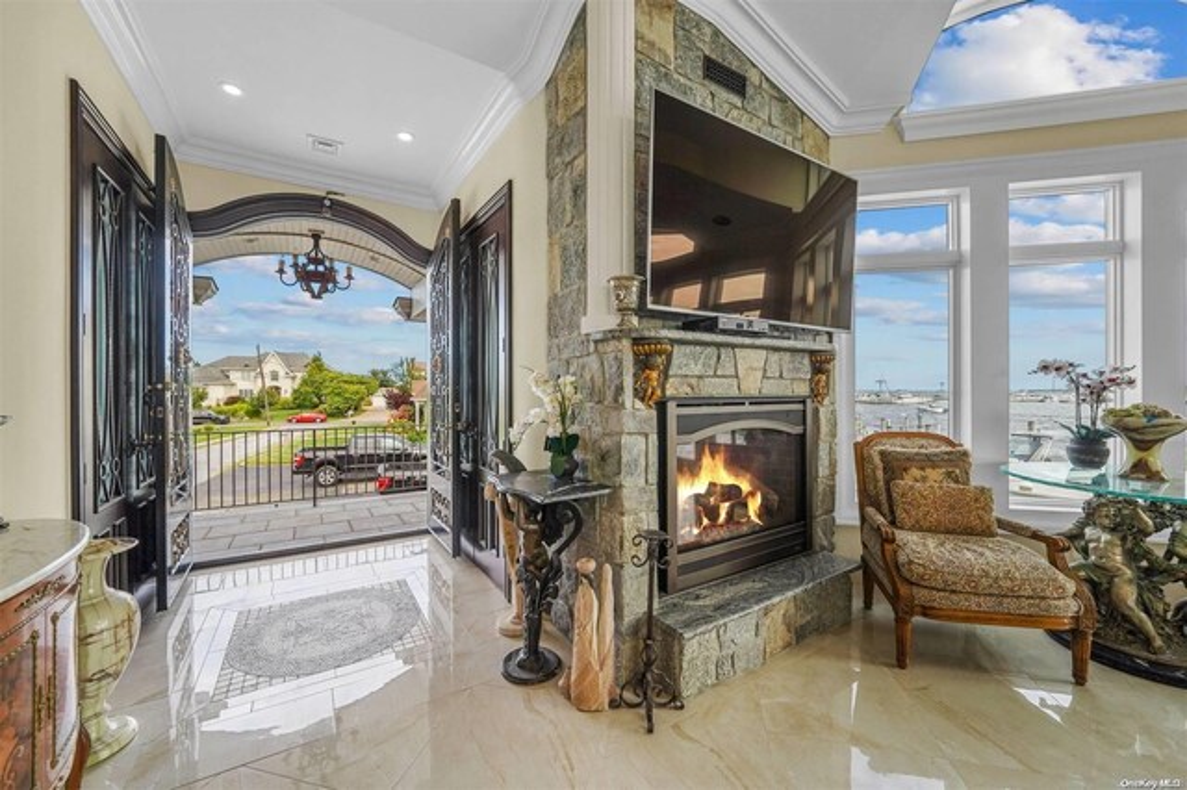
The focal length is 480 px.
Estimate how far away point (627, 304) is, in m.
1.965
